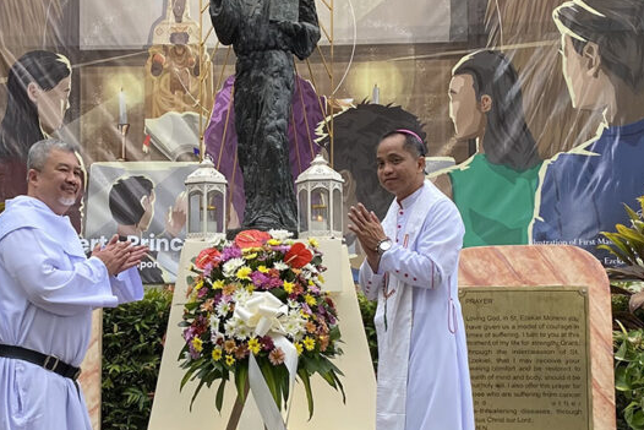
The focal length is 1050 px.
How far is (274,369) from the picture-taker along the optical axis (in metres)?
4.63

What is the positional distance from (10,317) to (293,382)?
1.32 meters

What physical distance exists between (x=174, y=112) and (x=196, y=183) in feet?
9.64

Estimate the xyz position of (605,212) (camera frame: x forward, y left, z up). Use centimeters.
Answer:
(872, -228, 2)

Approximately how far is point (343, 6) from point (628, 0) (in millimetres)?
2329

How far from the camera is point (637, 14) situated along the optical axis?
887 cm

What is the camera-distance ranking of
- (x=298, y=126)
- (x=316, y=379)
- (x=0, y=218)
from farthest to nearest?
(x=298, y=126) > (x=316, y=379) > (x=0, y=218)

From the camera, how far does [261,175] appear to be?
607 centimetres

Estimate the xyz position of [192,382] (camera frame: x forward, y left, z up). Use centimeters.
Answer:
(568, 71, -92)

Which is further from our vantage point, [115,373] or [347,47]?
[347,47]

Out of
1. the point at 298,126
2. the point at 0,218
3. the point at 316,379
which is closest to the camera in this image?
the point at 0,218

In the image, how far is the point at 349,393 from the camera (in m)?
5.75

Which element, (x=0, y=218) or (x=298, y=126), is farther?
(x=298, y=126)

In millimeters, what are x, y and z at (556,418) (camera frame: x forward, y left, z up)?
(5990, -1302, -1136)

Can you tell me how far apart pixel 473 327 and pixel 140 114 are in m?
4.00

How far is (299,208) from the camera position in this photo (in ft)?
21.1

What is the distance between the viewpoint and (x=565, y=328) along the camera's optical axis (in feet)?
19.9

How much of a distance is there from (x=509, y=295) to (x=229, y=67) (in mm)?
3977

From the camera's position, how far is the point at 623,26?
886 cm

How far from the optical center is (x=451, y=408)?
4.57m

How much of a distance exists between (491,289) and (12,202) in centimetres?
292

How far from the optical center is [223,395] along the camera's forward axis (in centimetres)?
518

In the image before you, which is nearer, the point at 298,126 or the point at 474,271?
the point at 474,271
